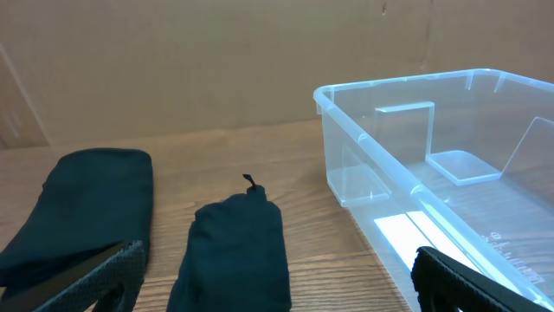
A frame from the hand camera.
### To open up space between the gripper and the small black cloth at pixel (234, 272), which way should the gripper move sideways?
Right

### Pretend the robot grabs the larger black cloth at pixel (91, 215) and brings it to the small black cloth at pixel (234, 272). Does the gripper carry it left or right in the frame?
Right

### The container at pixel (439, 138) doesn't move. Which way, right or left, does the larger black cloth at pixel (91, 215) need to travel in the image to reach it?
Right

### Against the small black cloth at pixel (234, 272) as a reference, what is the depth of the container at pixel (439, 138) relative to the camera? Answer farther or closer.
Farther

### Which vertical direction in the frame gets the larger black cloth at pixel (91, 215) over to the small black cloth at pixel (234, 272)?
Down

### If the robot picked up the small black cloth at pixel (234, 272) and carried it over to the container at pixel (439, 138), would it move up or down in the image?
Up

